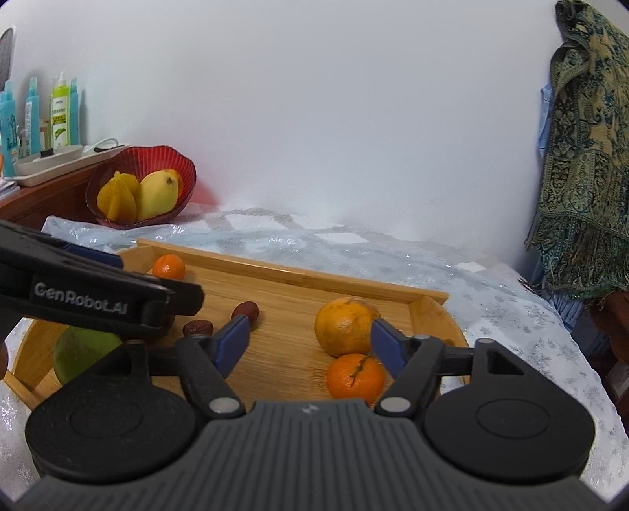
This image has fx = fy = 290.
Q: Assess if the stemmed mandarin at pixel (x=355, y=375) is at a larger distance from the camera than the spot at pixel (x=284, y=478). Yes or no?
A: yes
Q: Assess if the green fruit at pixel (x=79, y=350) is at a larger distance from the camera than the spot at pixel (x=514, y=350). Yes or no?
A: no
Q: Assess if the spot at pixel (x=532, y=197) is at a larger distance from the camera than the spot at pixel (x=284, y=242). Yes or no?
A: yes
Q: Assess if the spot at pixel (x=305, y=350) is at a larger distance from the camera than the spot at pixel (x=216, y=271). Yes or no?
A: no
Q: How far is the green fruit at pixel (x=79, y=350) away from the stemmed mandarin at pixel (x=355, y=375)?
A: 180 mm
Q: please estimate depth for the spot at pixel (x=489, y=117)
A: 456 mm
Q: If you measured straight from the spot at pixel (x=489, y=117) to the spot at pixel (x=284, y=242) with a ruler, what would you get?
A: 467 mm
